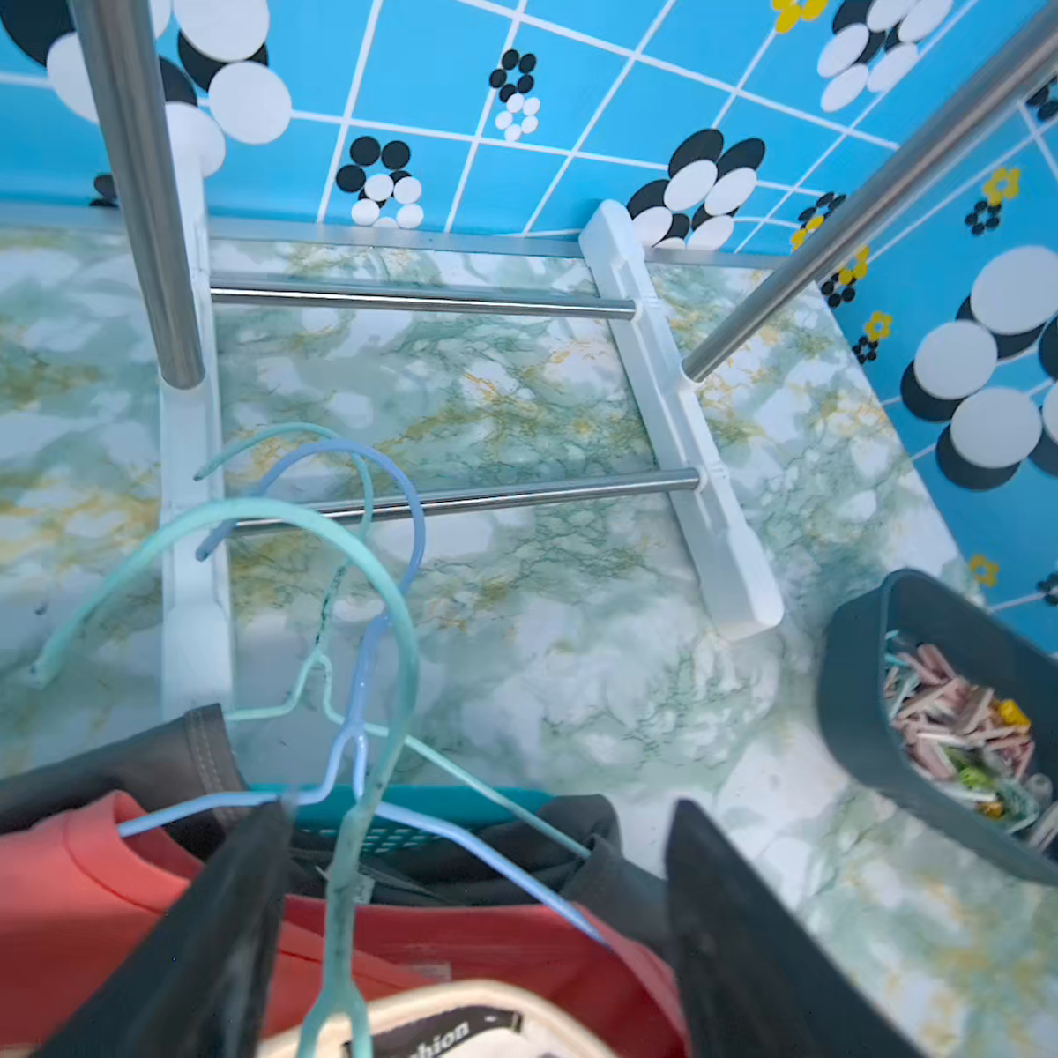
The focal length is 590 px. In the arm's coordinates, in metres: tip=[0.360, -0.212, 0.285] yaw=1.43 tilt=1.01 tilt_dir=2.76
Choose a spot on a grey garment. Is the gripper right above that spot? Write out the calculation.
Grey garment: at (586, 821)
Spot straight below the gripper: (291, 837)
Offset right in the picture ≈ 0.117 m
Offset up in the picture ≈ 0.004 m
Picture right, in the arm's axes = (cos(yaw), sin(yaw)) = (cos(1.43), sin(1.43)) = (0.140, 0.990)
Picture up, in the arm's axes = (-sin(yaw), cos(yaw)) = (-0.990, 0.140)
Move = offset right × picture right + offset up × picture up = 0.117 × (0.140, 0.990) + 0.004 × (-0.990, 0.140) = (0.012, 0.116) m
New position = tip + move = (0.360, -0.212) + (0.012, 0.116) = (0.372, -0.096) m
Distance to move = √(0.012² + 0.116²) = 0.117 m
Lined up (within 0.02 m)? 0.117 ≥ 0.02, so no
